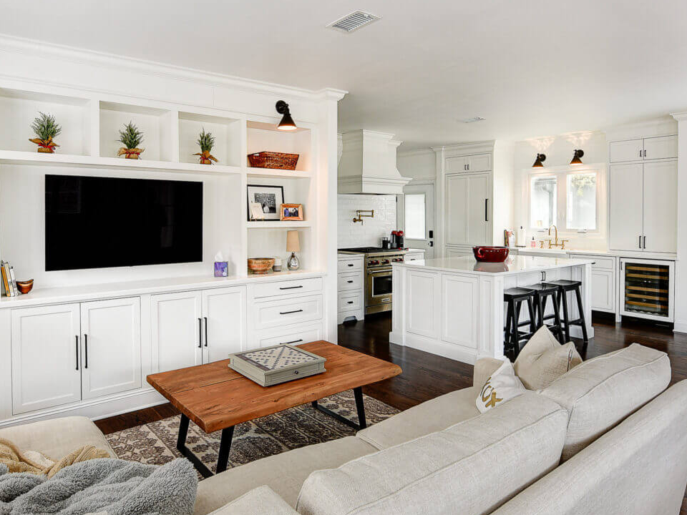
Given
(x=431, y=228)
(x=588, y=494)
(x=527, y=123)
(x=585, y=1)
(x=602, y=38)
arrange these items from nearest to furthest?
(x=588, y=494) → (x=585, y=1) → (x=602, y=38) → (x=527, y=123) → (x=431, y=228)

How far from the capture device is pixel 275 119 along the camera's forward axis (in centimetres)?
456

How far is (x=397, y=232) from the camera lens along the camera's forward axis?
7.97m

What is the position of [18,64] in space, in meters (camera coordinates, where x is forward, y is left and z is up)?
(3.22, 2.08, 1.24)

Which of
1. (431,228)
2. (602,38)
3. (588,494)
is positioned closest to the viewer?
(588,494)

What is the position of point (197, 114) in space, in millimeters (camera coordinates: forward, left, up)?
(4044, 1159, 1126)

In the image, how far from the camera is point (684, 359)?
202 inches

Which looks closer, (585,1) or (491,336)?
(585,1)

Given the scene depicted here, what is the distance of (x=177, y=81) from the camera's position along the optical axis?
3.92m

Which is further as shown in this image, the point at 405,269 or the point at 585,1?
the point at 405,269

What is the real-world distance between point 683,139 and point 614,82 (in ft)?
6.64

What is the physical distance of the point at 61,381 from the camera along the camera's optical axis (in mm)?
3305

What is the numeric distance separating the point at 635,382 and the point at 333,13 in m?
2.38

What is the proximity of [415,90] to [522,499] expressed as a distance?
4161 millimetres

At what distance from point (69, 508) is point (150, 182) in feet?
10.8

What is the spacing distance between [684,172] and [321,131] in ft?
13.8

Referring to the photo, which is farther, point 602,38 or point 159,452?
point 602,38

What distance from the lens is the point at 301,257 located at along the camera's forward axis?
5.00 m

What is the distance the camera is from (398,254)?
24.4 ft

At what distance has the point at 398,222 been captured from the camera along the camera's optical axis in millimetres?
9036

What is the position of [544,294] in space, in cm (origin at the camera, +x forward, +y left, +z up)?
(524, -195, -36)

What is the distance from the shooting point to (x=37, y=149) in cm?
355

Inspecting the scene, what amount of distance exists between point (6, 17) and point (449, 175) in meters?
6.85
